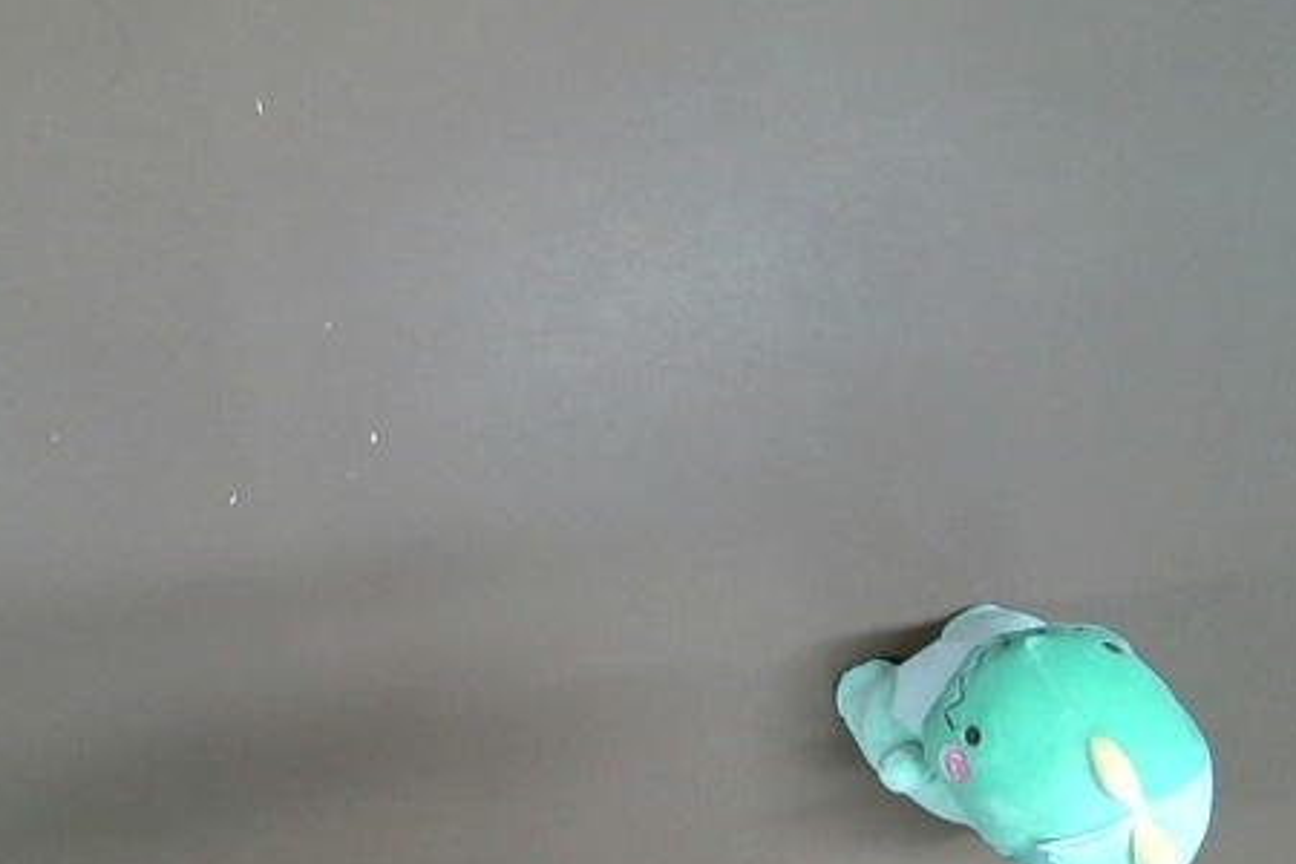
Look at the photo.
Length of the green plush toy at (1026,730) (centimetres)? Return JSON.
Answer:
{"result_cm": 15}
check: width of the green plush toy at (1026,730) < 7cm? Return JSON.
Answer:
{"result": false}
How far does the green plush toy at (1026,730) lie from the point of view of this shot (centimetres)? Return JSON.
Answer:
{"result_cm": 43}
